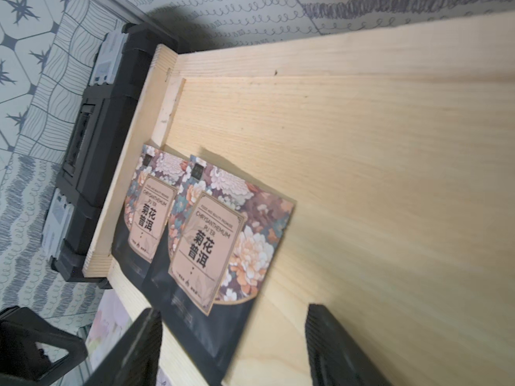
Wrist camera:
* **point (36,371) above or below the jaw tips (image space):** Below.
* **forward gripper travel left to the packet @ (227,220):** 2in.
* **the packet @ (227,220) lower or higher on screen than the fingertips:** Higher.
